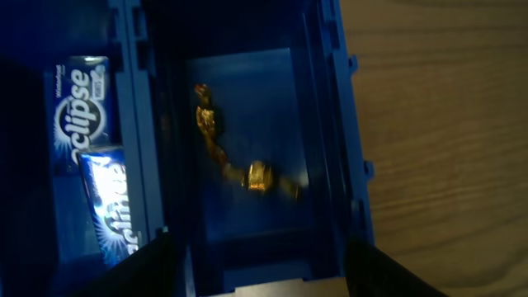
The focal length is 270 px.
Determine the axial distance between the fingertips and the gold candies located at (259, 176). About 8.4 cm, forward only.
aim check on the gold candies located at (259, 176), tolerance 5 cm Yes.
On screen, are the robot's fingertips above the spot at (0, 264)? Yes.
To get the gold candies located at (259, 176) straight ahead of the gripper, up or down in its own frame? It's down.
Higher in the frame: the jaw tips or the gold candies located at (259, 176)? The gold candies located at (259, 176) is higher in the frame.
